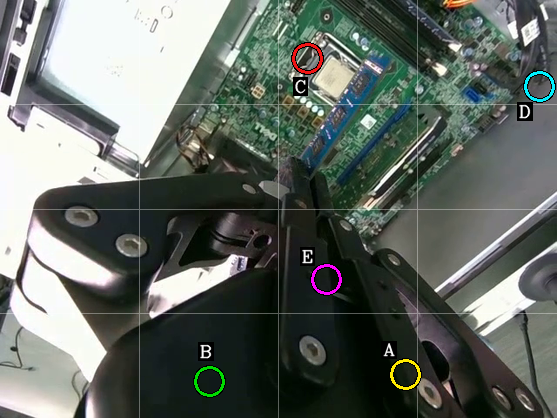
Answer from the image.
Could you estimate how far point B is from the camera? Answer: 5.9 centimetres
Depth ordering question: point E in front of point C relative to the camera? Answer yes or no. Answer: Yes
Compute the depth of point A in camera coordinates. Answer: 6.9 centimetres
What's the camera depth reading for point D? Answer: 31.1 centimetres
